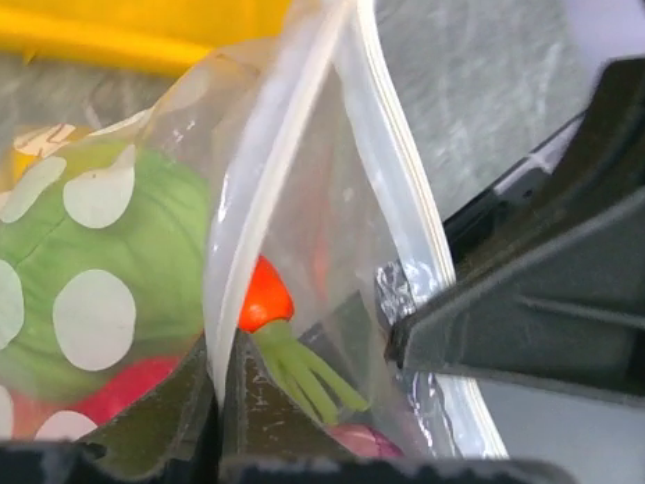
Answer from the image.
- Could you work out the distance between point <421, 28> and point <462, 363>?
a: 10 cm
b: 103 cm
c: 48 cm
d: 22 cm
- c
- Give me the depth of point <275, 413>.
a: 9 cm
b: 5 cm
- a
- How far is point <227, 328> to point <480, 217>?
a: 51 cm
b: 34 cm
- a
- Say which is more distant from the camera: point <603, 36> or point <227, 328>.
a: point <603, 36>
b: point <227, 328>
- a
